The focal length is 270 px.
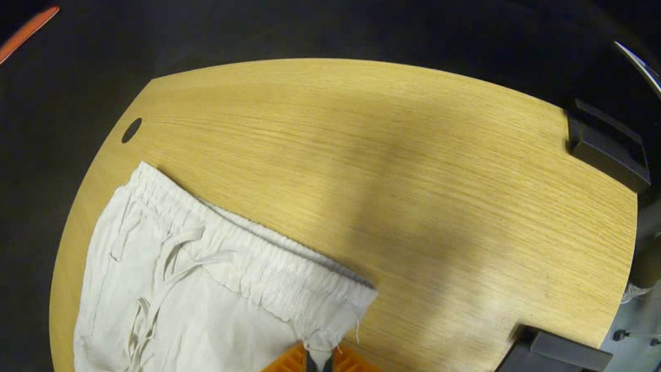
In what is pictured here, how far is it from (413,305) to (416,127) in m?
0.13

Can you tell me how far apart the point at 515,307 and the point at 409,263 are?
2.74 inches

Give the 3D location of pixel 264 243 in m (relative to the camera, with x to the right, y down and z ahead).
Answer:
(-0.040, 0.039, 0.155)

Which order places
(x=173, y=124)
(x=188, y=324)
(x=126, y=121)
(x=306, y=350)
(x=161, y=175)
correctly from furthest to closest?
(x=126, y=121) → (x=173, y=124) → (x=161, y=175) → (x=188, y=324) → (x=306, y=350)

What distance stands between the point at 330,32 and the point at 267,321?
0.66 m

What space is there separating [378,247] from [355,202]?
0.114ft

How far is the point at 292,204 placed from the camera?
0.17m

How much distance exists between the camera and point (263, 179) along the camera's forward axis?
19.4 cm

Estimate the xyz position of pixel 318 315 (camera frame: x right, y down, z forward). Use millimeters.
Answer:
(-6, 76, 122)

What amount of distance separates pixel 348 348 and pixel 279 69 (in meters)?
0.30

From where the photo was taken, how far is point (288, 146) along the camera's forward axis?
0.20 m

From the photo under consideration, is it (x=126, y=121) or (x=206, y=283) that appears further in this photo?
(x=126, y=121)

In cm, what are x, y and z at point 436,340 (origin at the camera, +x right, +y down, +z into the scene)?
(5.8, 8.8, 10.9)

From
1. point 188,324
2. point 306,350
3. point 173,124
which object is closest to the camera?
point 306,350

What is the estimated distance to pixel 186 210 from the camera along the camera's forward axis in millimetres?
191

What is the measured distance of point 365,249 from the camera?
146mm

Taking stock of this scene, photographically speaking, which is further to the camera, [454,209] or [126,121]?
[126,121]

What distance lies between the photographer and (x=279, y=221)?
17.2cm

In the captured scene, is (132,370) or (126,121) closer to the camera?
(132,370)

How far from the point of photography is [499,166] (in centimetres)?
14.5

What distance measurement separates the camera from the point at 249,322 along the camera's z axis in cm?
13.2

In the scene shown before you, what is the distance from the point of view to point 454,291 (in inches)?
4.69

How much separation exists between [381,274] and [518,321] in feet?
0.29
